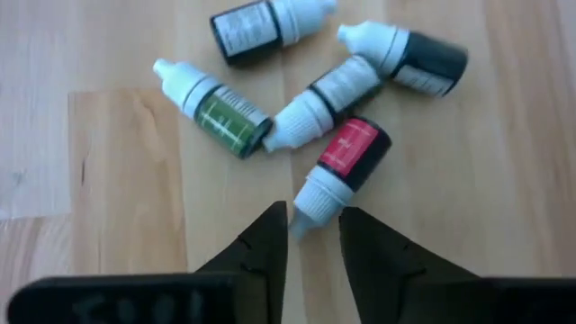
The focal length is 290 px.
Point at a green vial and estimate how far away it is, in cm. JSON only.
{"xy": [225, 113], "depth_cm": 10.1}
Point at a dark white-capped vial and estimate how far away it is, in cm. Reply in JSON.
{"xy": [415, 58], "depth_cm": 10.6}
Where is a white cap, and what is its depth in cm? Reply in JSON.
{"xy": [302, 121], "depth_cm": 10.7}
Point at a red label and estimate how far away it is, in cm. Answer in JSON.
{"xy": [356, 135], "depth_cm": 10.4}
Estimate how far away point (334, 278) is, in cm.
11.3
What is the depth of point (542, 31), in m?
0.125
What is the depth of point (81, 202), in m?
0.112
